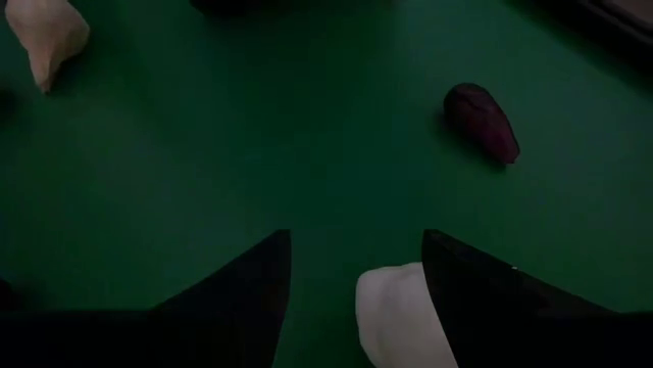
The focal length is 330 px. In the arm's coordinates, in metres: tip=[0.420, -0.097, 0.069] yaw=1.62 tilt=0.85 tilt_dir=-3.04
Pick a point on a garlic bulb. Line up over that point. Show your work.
Garlic bulb: pixel (397, 317)
Where the gripper would land: (359, 288)
Gap right in the image ~ 0.015 m
Gap up in the image ~ -0.018 m
Image right, in the arm's axes = (cos(yaw), sin(yaw)) = (cos(1.62), sin(1.62)) = (-0.049, 0.999)
Image up, in the arm's axes = (-sin(yaw), cos(yaw)) = (-0.999, -0.049)
Move = gap right * image right + gap up * image up = 0.015 * (-0.049, 0.999) + (-0.018) * (-0.999, -0.049) = (0.017, 0.016) m
Goal = tip + move = (0.420, -0.097) + (0.017, 0.016) = (0.437, -0.081) m
Distance to move = sqrt(0.017**2 + 0.016**2) = 0.023 m
Lined up already (within 0.02 m)? 0.023 >= 0.02, so no
